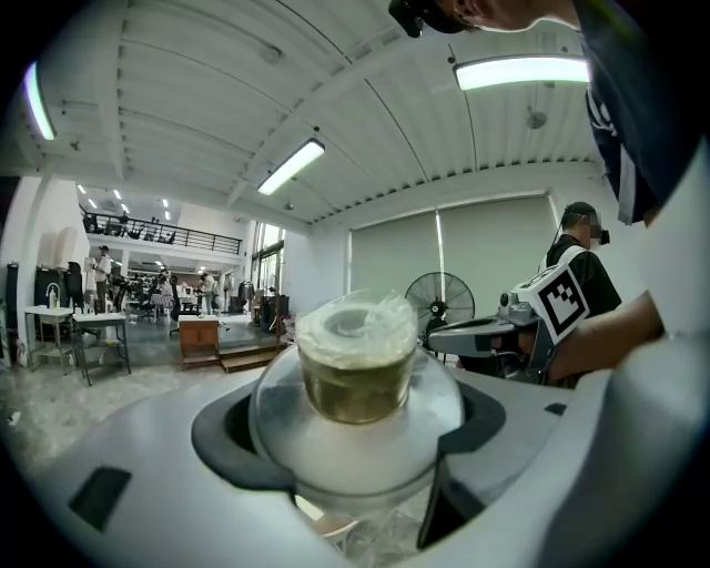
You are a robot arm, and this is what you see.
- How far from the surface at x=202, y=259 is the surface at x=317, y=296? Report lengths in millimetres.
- Best guess: 4364 mm.
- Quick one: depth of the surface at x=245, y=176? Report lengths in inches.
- About 74.6 in.
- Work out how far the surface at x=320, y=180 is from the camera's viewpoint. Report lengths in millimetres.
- That's 2341 mm.
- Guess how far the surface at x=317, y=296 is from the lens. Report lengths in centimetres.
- Estimated at 372.3 cm.
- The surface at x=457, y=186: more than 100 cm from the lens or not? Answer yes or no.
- yes
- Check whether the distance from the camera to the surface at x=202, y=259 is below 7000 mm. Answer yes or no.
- yes
